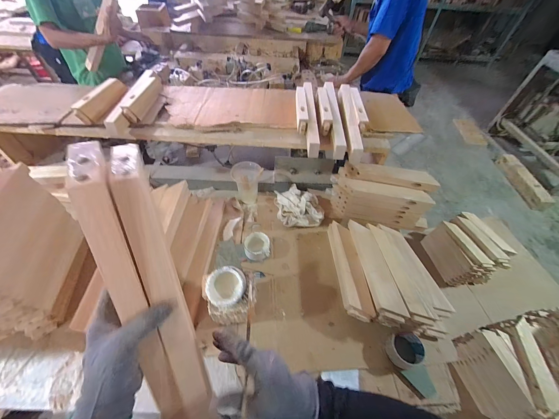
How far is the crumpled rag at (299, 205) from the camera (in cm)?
87.6
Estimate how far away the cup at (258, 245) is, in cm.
78.4
